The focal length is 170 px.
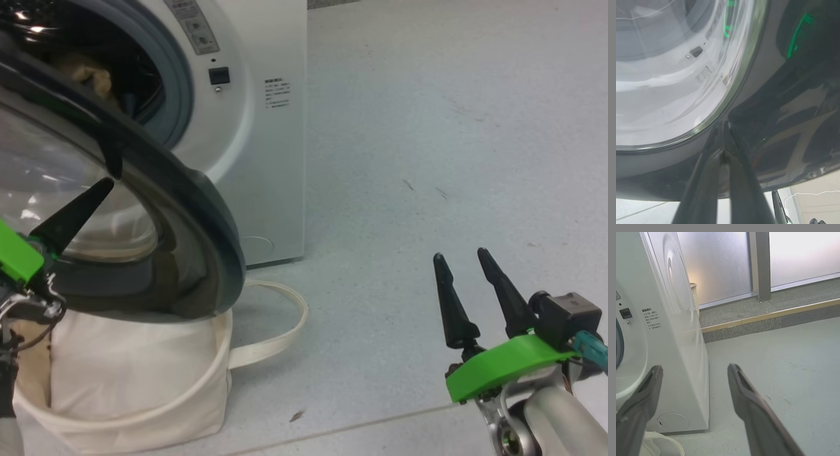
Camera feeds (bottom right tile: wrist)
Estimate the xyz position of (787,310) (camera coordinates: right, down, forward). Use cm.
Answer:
(36.8, -21.0, 112.9)

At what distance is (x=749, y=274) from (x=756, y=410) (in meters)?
1.38

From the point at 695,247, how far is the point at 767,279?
1.835ft

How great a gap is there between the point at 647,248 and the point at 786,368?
76.2 cm

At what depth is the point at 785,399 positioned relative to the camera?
701 millimetres

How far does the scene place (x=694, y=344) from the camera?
611 millimetres

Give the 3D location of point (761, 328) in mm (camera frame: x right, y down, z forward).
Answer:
(210, -104, 1163)

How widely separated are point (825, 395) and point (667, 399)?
1.929ft

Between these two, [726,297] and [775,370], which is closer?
[775,370]

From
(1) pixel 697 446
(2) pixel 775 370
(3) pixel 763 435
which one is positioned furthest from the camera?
(2) pixel 775 370

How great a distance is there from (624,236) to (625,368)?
0.33 meters

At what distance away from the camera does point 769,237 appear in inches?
43.81

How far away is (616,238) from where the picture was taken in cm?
26.6

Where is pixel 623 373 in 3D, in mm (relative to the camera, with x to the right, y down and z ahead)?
(-305, 88, 433)

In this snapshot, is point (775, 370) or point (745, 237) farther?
point (745, 237)

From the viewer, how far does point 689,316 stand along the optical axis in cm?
58.8

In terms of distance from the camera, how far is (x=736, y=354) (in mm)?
1001

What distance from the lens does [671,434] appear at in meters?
0.57

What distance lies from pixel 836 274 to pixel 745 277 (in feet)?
2.24

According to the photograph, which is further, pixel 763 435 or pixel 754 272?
pixel 754 272

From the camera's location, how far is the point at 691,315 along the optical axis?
63.4cm

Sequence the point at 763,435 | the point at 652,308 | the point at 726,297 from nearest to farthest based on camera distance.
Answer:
the point at 763,435, the point at 652,308, the point at 726,297

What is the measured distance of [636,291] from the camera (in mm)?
312
